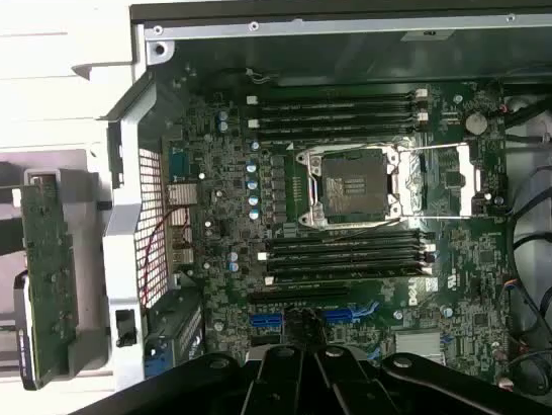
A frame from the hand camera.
What's the range from the camera to the CPU socket located at 351,185? No need to be exact. Answer in a sentence. Answer: Looking through the camera, the CPU socket located at 351,185 is about 0.36 metres away.
Tell me the distance from the viewpoint to pixel 129,315. No need to be exact. Answer in a sentence. Answer: The depth at pixel 129,315 is 0.21 metres.
Is the motherboard located at 367,208 in excess of 0.5 metres from the lens? Answer: No.
what depth is the greenish card located at 49,269 at
No need to be exact. Answer in a sentence. Answer: The depth at the greenish card located at 49,269 is 0.32 metres.
